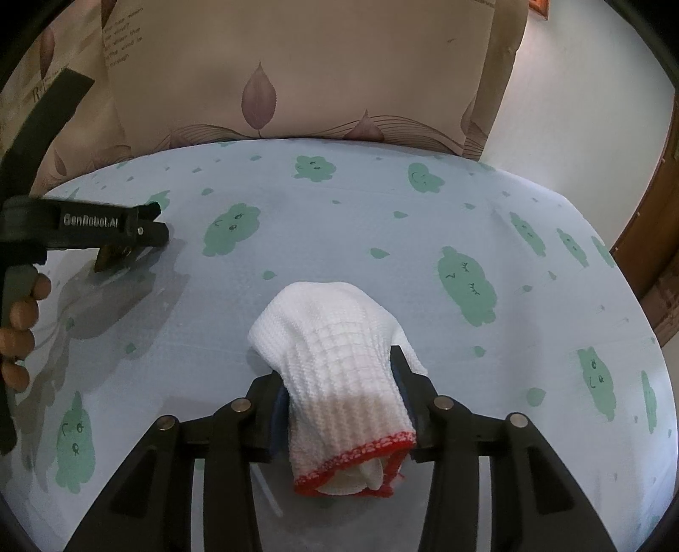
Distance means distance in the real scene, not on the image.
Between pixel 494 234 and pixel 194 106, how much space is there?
1.343ft

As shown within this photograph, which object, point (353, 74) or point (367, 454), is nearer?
point (367, 454)

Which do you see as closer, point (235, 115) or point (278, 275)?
point (278, 275)

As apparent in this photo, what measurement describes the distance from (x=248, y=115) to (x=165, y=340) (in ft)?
1.015

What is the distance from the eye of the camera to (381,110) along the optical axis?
0.270 meters

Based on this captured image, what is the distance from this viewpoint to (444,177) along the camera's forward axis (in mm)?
274

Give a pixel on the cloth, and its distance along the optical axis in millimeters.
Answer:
[343,368], 83 millimeters

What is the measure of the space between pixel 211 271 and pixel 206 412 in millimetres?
94

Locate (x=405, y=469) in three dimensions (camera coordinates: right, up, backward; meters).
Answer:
(0.030, -0.081, -0.094)

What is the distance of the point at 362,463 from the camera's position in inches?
2.59

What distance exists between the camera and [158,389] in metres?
0.106

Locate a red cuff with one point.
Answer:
(368, 450)

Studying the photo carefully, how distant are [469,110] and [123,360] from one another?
16.65 inches

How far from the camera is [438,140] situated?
0.301 meters

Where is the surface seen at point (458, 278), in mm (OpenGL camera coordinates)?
(84, 7, -171)

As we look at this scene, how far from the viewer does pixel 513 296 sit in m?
0.163

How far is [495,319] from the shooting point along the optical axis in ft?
0.488

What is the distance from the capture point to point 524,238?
0.215 metres

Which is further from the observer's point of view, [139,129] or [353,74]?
[139,129]
